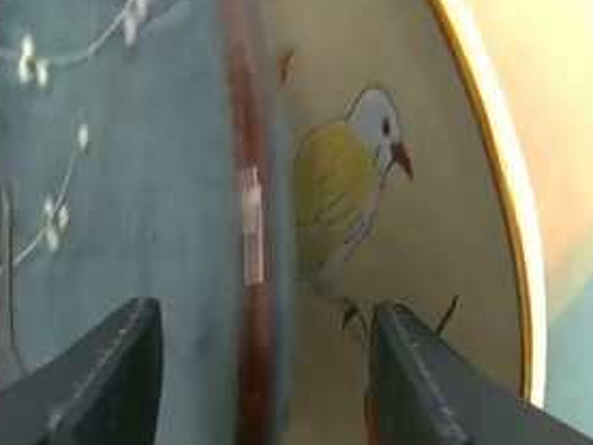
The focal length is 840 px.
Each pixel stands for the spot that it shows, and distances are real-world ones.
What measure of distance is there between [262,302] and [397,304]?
0.149 ft

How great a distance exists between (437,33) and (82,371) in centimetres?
8.0

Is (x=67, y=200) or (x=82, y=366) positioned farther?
(x=67, y=200)

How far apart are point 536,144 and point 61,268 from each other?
0.118 metres

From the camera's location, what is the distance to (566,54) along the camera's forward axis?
0.630 ft

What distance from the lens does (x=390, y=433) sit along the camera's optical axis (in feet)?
0.434

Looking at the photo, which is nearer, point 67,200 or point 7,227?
point 67,200

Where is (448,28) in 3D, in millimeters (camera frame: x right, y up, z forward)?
(25, 32, 137)

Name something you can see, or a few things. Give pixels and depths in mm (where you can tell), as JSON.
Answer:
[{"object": "tan-orange bird-painted plate", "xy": [362, 185], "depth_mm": 174}, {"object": "dark blue-grey speckled plate", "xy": [114, 140]}]

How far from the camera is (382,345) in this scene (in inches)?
5.51

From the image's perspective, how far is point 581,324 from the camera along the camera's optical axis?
18.7cm

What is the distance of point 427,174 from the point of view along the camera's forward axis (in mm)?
152

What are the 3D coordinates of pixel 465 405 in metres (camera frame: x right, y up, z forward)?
(0.020, -0.021, 0.097)

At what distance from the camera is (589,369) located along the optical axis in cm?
18.5

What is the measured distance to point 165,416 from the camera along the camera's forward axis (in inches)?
5.38

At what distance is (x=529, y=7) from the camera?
0.200m

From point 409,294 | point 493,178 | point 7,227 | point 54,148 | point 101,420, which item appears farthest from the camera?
point 7,227

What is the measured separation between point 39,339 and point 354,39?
0.114 metres
